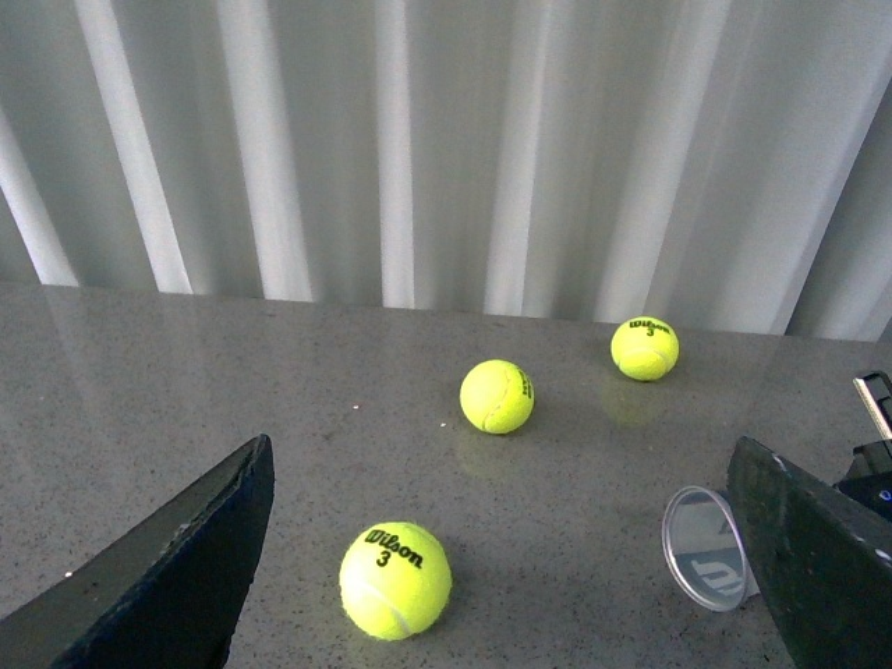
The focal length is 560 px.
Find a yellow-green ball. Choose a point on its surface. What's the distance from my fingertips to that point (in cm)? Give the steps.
Where the fingertips would meet: at (494, 459), depth: about 10.2 cm
Yellow-green ball: at (395, 567), depth: about 31.8 cm
Forward = object depth - fingertip depth = 31.8 - 10.2 = 21.6 cm
Right of the fingertips: about -3.8 cm
Down from the fingertips: about 10.8 cm
Distance = sqrt(forward^2 + right^2 + down^2) = sqrt(21.6^2 + (-3.8)^2 + 10.8^2) = 24.4 cm
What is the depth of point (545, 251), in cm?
66.5
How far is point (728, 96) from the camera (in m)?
0.57
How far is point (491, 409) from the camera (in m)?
0.48
